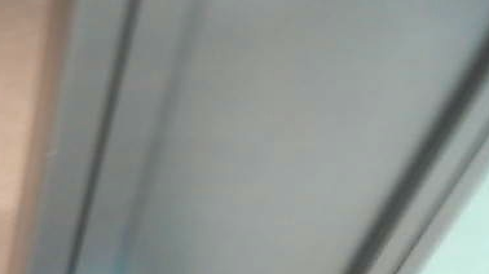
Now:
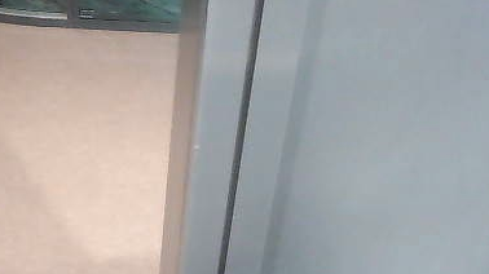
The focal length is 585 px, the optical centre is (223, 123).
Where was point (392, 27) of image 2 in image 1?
[260, 53]
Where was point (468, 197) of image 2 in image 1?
[314, 208]
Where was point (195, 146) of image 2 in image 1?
[51, 152]
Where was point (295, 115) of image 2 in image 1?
[158, 128]
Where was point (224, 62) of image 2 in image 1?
[88, 73]
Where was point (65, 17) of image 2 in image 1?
out of view
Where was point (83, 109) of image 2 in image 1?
out of view
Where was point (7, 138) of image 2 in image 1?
out of view
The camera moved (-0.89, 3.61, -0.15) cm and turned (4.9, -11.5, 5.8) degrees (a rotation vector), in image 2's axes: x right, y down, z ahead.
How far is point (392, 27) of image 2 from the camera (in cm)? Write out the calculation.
Match in image 1: (260, 53)
Lens distortion: small
With the camera's turn undone = (260, 53) rotated by (-4.9, 11.5, -5.8) degrees = (375, 92)
Parallax in y = 92 - 27 = 65 px
Pixels from centre = 92 - 123 = -31 px
Depth = (focal length · move down - pixels from centre · move ahead) / parallax = (585 · 3.61 - (-31) · (-0.15)) / 65 = (2111.85 - 4.65) / 65 = 2107.2 / 65 = 32.4 cm
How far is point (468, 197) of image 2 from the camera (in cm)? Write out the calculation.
Match in image 1: (314, 208)
Lens distortion: small
With the camera's turn undone = (314, 208) rotated by (-4.9, 11.5, -5.8) degrees = (454, 250)
Parallax in y = 250 - 197 = 53 px
Pixels from centre = 250 - 123 = 127 px
Depth = (focal length · move down - pixels from centre · move ahead) / parallax = (585 · 3.61 - 127 · (-0.15)) / 53 = (2111.85 - (-19.05)) / 53 = 2130.9 / 53 = 40.2 cm
